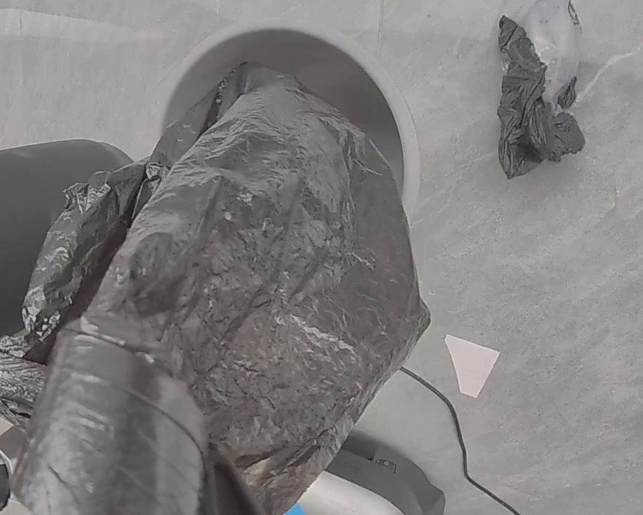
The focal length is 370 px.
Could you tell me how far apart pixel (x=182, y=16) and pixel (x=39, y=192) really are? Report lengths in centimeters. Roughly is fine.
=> 35cm
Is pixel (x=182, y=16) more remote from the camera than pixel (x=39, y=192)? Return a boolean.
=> True
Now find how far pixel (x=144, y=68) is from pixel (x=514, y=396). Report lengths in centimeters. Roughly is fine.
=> 77cm
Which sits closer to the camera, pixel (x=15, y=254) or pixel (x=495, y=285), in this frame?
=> Pixel (x=15, y=254)
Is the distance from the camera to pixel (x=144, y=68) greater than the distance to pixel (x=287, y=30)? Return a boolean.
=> True
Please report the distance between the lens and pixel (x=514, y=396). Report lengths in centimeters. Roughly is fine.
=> 53cm
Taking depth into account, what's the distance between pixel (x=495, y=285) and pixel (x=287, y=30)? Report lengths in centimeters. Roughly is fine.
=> 40cm
